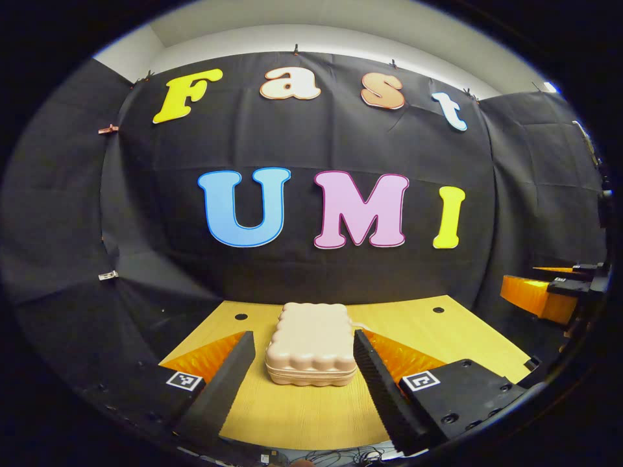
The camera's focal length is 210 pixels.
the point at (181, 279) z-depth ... 30in
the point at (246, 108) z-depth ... 25in
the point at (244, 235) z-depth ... 29in
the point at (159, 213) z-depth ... 26in
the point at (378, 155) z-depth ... 28in
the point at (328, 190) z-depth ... 28in
